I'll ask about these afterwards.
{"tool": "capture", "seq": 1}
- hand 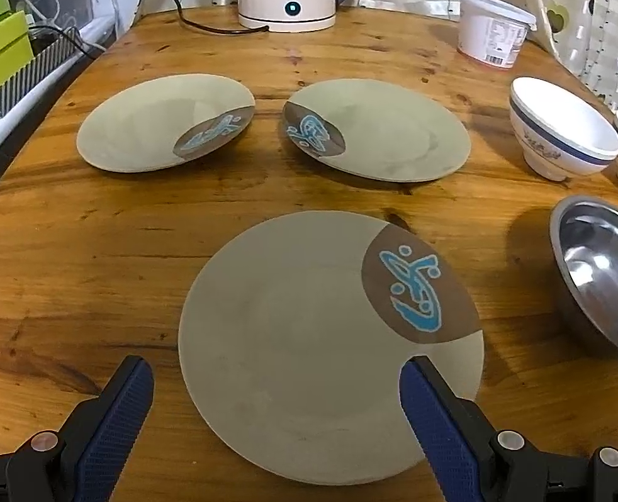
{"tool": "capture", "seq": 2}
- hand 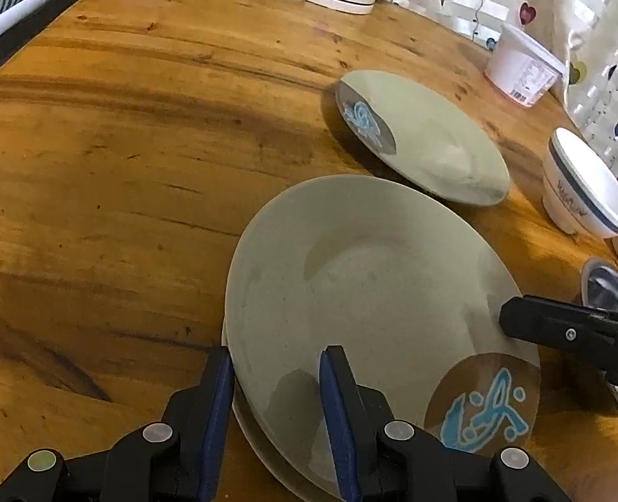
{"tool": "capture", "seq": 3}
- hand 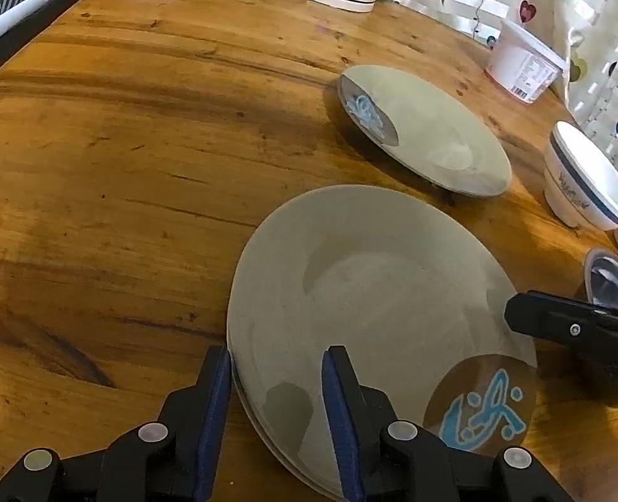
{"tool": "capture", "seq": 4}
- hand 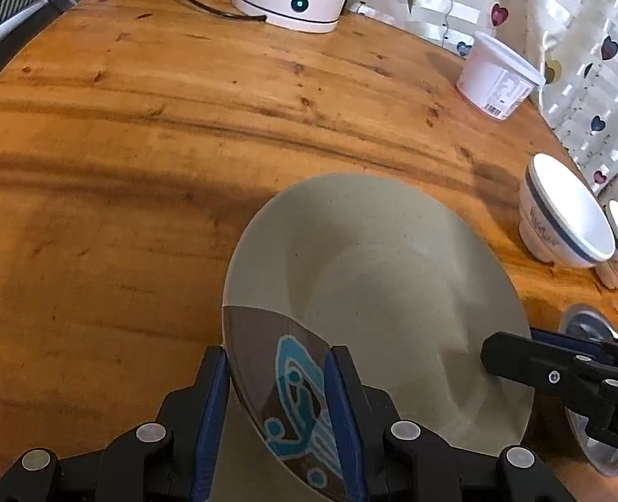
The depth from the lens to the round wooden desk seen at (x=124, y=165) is 215 mm.
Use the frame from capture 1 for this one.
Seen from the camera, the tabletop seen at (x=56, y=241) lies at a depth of 222 mm.
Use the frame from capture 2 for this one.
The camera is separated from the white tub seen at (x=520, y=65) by 422 mm.
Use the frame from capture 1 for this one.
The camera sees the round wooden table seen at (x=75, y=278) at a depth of 204 mm.
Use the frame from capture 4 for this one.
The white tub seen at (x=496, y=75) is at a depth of 419 mm.
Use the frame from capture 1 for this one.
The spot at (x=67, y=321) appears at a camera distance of 186 mm.
